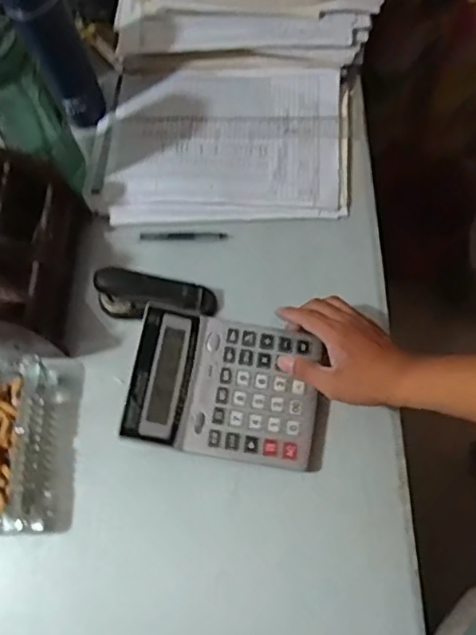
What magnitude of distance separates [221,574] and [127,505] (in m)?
0.123

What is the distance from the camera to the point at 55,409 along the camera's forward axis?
663 millimetres

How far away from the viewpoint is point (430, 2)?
977 mm

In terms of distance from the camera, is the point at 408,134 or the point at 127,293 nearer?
the point at 127,293

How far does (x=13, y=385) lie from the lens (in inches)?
25.30

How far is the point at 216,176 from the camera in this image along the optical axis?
736mm

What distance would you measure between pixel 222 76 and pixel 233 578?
2.022ft

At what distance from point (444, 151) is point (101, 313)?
889mm

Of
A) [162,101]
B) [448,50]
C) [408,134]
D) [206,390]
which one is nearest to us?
[206,390]

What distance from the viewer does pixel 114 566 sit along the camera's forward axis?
0.609 m

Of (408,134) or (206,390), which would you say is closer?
(206,390)

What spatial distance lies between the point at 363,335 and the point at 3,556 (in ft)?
1.372

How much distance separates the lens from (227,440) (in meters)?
0.608

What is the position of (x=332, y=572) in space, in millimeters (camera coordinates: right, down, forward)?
(97, 260, 603)

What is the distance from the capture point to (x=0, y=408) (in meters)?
0.636

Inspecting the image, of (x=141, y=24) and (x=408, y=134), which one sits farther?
(x=408, y=134)

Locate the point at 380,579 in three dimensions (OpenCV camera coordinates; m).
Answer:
(0.143, 0.262, 0.589)

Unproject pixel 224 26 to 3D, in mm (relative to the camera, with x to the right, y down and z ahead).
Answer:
(-17, -371, 751)

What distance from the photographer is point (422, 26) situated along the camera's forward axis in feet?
3.325

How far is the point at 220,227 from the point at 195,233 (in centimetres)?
3.1

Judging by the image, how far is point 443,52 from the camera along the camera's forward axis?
1.063 m

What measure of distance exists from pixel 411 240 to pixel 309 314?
2.753ft

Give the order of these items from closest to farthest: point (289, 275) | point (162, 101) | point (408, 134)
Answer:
point (289, 275) → point (162, 101) → point (408, 134)
